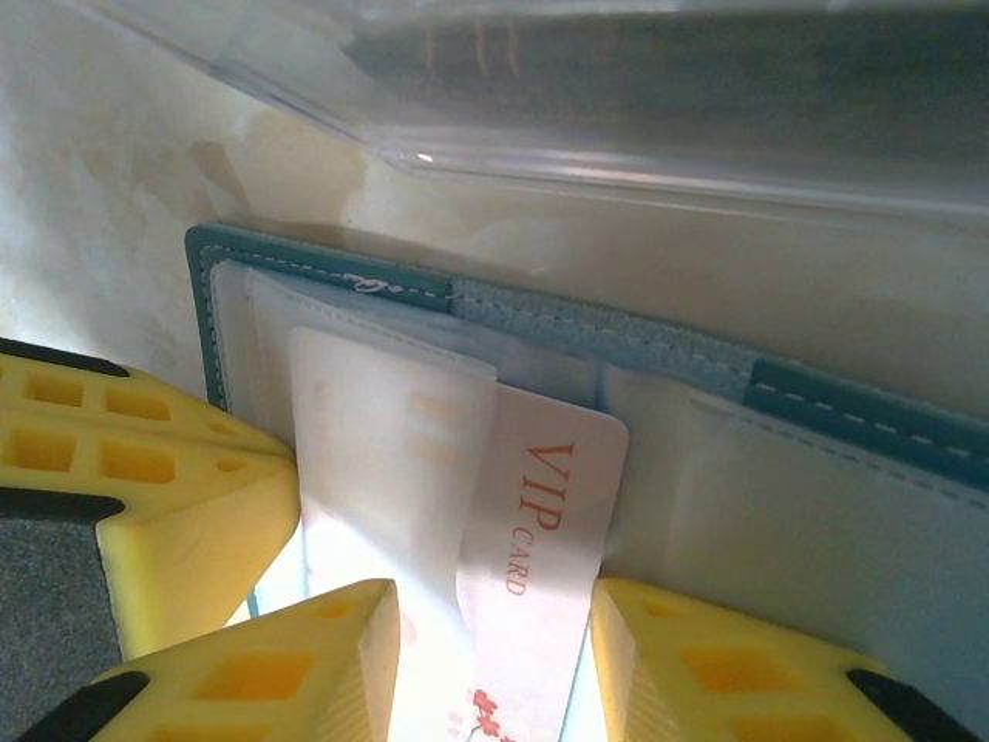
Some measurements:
In camera terms, does the TCP go up or down to point at the white credit card at (541, 510)?
up
Approach-axis distance from fingertips to the frosted sleeve at (371, 419), please. Use mm. No need to be exact.
18
Do you know how far the fingertips are from the open card holder at (618, 333) (mm)? No need to be exact.
46
Which side of the fingers is the white credit card at (541, 510) on, and how far over (mm)? No need to be exact.
right by 6
Is the frosted sleeve at (371, 419) left or right of the gripper, and by how much (mm)? No need to be exact.
left by 21
In the camera on the hand, the frosted sleeve at (371, 419) is how much up or down from the gripper center line (mm)? No need to be exact.
up by 23
